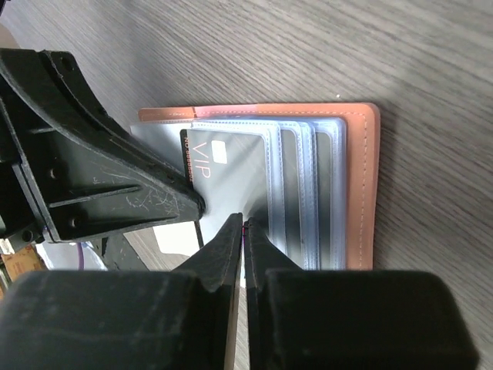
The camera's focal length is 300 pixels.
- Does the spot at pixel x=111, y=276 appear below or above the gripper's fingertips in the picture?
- The spot at pixel x=111, y=276 appears below the gripper's fingertips in the picture.
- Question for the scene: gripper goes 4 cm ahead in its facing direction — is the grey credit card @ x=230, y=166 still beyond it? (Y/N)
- N.
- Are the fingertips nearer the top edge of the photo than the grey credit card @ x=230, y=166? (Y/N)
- N.
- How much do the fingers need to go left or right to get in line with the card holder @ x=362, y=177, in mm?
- 46 mm to the right, roughly.
